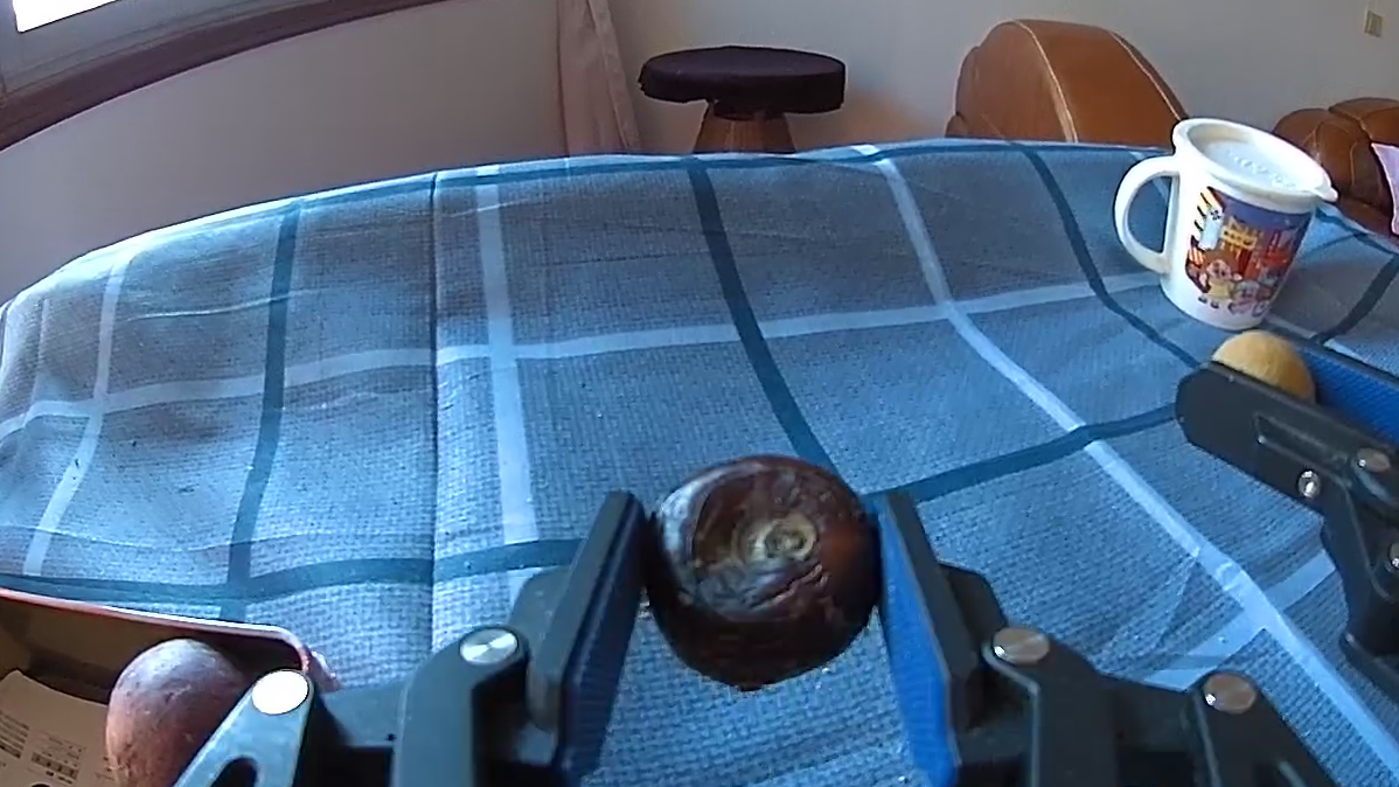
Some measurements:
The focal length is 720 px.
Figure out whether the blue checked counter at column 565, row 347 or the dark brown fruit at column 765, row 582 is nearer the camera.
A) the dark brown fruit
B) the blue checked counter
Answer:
A)
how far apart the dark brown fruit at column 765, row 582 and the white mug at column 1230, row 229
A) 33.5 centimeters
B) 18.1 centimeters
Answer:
A)
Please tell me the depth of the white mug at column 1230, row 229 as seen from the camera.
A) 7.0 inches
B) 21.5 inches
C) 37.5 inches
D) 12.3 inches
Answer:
D)
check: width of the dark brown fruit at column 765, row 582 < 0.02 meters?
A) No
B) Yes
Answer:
A)
